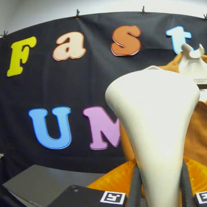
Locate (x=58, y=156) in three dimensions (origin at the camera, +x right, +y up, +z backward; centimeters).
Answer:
(-35.5, -41.8, -92.9)

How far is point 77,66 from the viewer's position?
0.927 meters

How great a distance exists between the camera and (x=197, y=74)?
1.001ft

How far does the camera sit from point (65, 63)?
93.4cm

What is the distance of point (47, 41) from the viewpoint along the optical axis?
944mm

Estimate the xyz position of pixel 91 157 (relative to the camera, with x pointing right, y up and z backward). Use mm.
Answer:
(-110, -401, -904)

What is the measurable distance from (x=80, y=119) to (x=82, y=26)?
745mm

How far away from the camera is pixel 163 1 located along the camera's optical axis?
0.893 meters

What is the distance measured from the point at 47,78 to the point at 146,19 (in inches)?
34.35

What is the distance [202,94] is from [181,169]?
0.283m

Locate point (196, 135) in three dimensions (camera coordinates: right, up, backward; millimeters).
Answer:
(220, -97, -291)

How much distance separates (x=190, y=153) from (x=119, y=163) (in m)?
0.672

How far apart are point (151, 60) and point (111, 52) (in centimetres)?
28.2

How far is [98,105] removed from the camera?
91.5cm

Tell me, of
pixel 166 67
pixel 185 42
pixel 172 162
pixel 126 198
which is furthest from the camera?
pixel 185 42

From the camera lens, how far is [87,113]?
0.914 metres

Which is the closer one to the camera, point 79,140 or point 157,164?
point 157,164

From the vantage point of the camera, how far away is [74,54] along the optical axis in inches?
36.67

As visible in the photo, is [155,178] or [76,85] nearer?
[155,178]

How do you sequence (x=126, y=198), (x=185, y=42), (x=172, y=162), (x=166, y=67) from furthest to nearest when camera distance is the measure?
1. (x=185, y=42)
2. (x=166, y=67)
3. (x=172, y=162)
4. (x=126, y=198)

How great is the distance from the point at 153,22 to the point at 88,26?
1.646ft

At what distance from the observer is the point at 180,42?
85.6cm

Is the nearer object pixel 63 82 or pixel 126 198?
pixel 126 198
